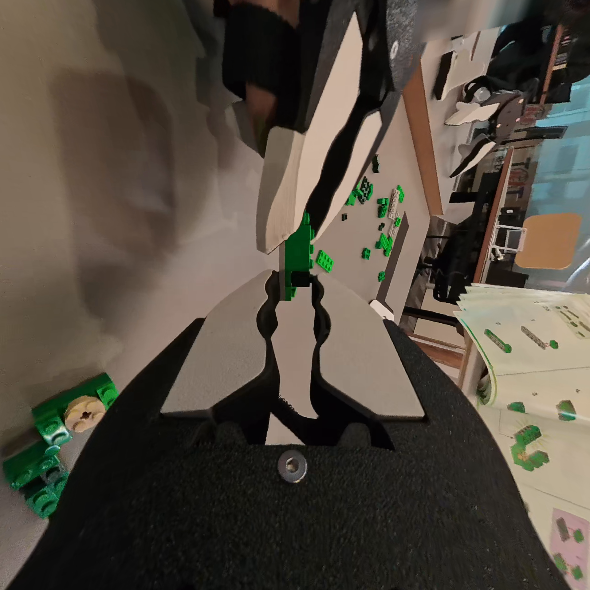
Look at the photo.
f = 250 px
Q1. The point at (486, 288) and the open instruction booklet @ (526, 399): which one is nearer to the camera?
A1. open instruction booklet @ (526, 399)

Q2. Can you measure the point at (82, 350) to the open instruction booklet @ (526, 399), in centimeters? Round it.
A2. 43

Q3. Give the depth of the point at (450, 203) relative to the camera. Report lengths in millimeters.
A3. 2087

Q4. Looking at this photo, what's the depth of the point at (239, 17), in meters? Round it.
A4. 0.09

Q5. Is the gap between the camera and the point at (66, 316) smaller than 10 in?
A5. yes

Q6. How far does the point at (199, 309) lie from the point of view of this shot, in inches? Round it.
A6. 7

